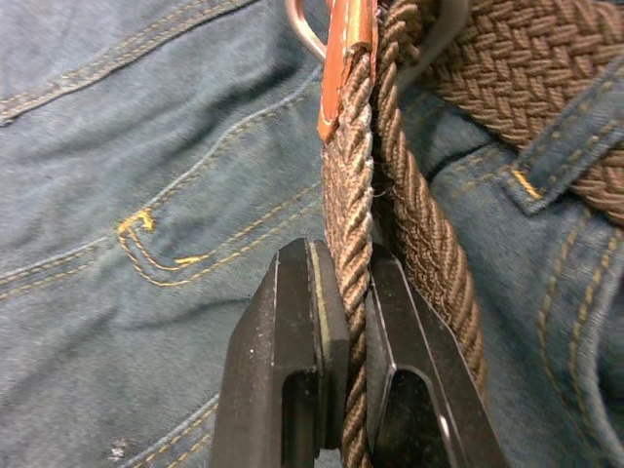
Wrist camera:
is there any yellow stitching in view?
yes, there is
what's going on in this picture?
a dark gripper is closed around part of a brown braided belt with a metal buckle, over some blue denim.
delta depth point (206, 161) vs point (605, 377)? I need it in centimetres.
7.4cm.
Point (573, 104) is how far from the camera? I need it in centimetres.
9.3cm.
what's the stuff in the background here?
blue denim clothing
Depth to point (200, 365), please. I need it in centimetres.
14.1cm.
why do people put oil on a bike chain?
it cuts down friction and helps keep the chain from rusting.
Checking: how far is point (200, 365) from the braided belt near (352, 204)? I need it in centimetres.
10.0cm.
